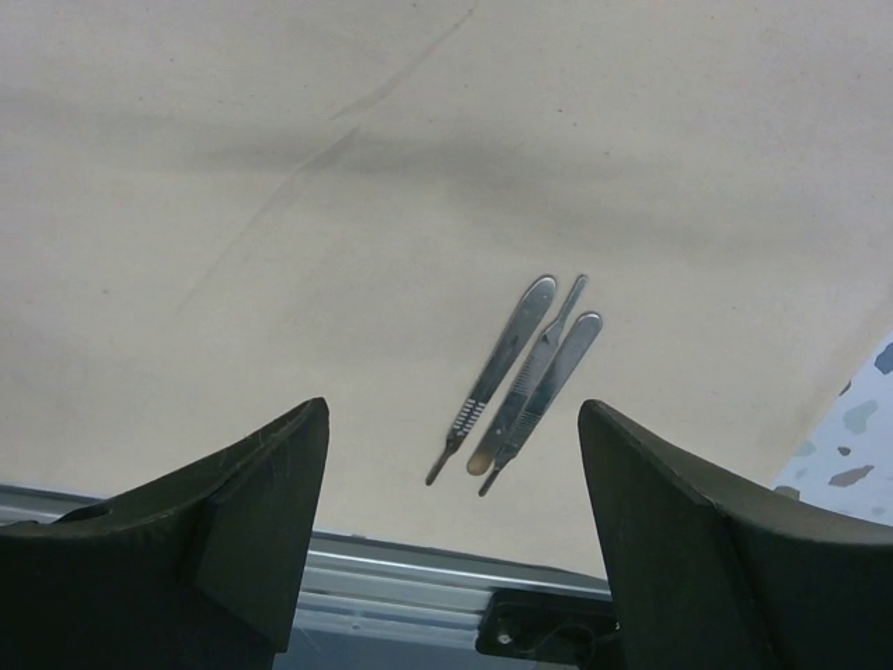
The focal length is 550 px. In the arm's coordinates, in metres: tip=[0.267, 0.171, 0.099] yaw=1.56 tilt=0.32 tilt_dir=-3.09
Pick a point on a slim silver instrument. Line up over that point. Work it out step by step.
Slim silver instrument: at (588, 327)
Going straight down, the gripper lands at: (458, 273)
Offset right in the picture ≈ 0.056 m
Offset up in the picture ≈ -0.025 m
Picture right, in the arm's axes = (cos(yaw), sin(yaw)) = (cos(1.56), sin(1.56)) = (0.011, 1.000)
Picture up, in the arm's axes = (-sin(yaw), cos(yaw)) = (-1.000, 0.011)
Move = offset right · picture right + offset up · picture up = 0.056 · (0.011, 1.000) + (-0.025) · (-1.000, 0.011) = (0.026, 0.056) m
Goal = tip + move = (0.267, 0.171) + (0.026, 0.056) = (0.293, 0.227) m
Distance to move = √(0.026² + 0.056²) = 0.062 m
Lined up already (within 0.02 m)? 0.062 ≥ 0.02, so no
